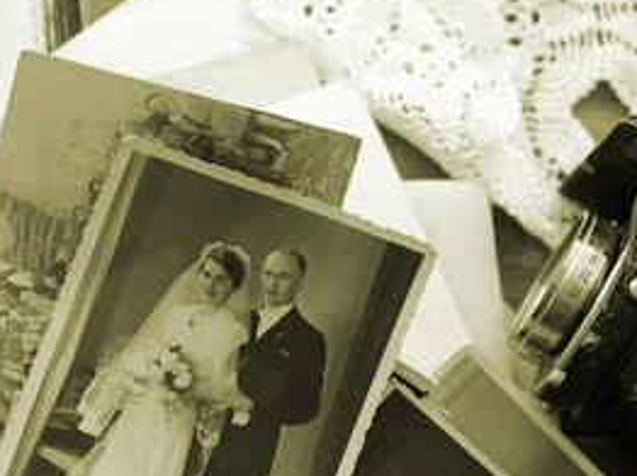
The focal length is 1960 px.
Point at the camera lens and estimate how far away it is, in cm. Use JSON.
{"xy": [565, 290], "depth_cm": 48.6}
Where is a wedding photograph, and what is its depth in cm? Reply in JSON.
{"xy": [185, 435], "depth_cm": 51.0}
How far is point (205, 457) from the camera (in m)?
0.511
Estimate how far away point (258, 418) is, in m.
0.511
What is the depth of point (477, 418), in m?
0.528
